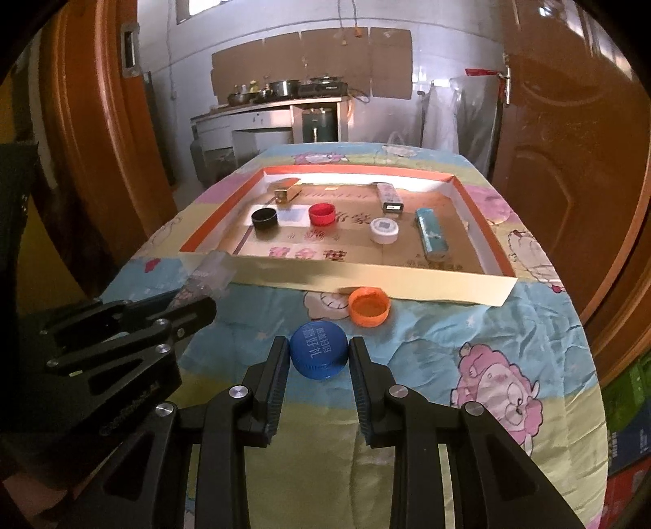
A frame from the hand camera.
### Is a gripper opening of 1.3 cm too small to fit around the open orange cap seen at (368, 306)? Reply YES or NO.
YES

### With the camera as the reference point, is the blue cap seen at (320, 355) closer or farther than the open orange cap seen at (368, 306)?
closer

